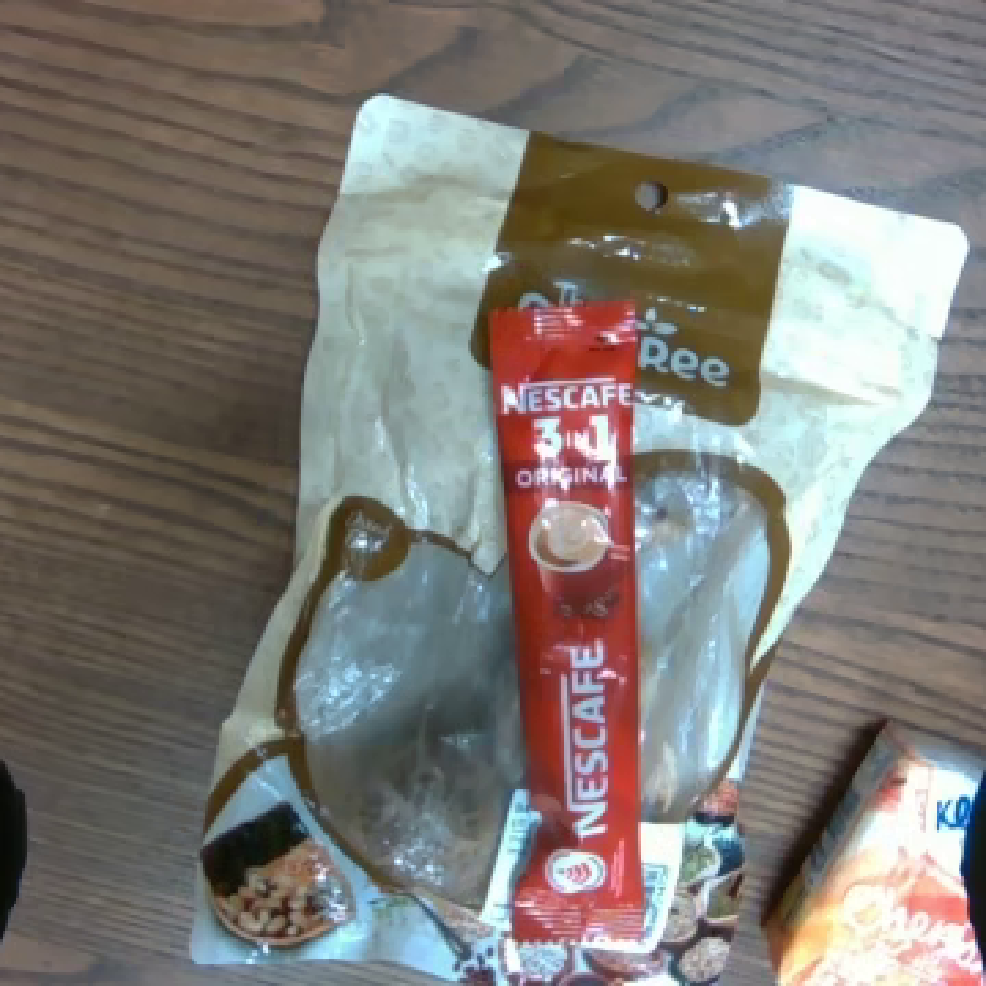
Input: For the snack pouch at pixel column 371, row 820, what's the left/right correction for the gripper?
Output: Should be 2.7 centimetres left.
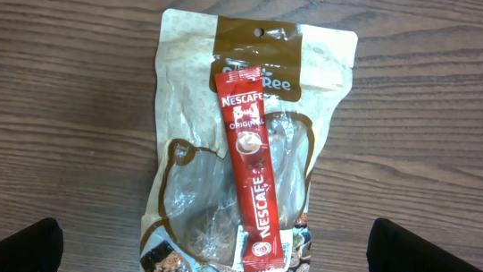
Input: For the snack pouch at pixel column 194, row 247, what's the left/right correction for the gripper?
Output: Should be 1.2 centimetres left.
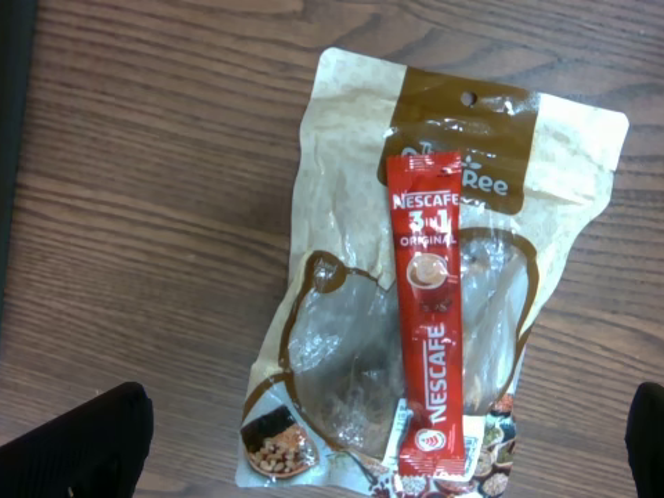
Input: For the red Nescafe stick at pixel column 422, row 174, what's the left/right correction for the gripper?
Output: Should be 1.8 centimetres right.
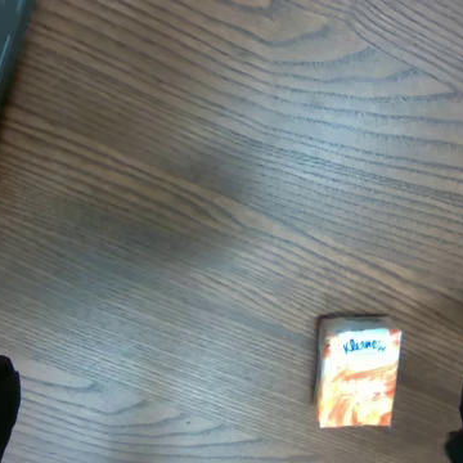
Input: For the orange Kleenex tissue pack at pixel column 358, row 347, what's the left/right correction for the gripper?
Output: Should be 8.4 centimetres right.
